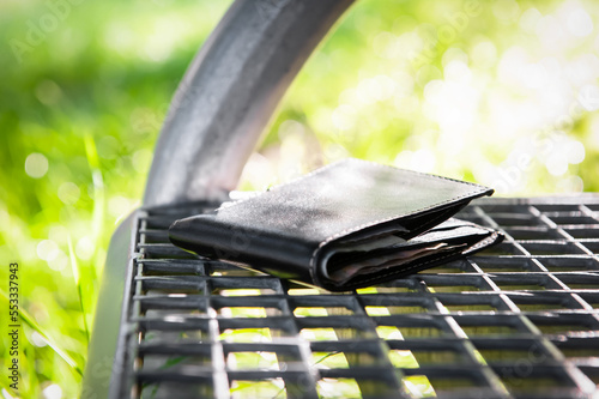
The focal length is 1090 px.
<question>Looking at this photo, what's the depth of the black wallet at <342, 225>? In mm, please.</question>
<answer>431 mm.</answer>
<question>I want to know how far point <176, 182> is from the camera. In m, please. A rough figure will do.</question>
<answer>0.55 m.</answer>
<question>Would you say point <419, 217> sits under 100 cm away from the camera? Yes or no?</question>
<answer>Yes.</answer>
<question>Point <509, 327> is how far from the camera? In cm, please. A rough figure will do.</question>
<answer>40 cm.</answer>
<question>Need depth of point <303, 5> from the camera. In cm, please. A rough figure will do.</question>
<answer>55 cm.</answer>
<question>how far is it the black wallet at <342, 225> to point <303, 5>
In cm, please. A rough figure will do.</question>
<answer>16 cm.</answer>
